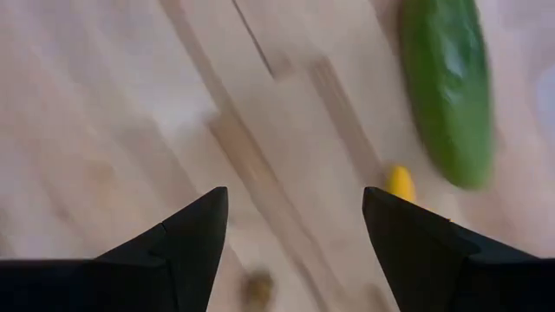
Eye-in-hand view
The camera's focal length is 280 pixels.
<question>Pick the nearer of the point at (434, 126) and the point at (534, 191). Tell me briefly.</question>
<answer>The closer one is the point at (434, 126).</answer>
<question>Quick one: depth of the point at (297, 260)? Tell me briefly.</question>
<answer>I'd say 223 millimeters.</answer>
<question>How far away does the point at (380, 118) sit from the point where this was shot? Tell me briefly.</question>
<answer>Approximately 213 millimeters.</answer>
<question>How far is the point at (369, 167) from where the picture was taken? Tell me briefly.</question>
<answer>That's 217 millimeters.</answer>
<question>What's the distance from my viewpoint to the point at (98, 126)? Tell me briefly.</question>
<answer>It's 195 millimeters away.</answer>
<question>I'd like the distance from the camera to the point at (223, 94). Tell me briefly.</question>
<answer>About 200 millimeters.</answer>
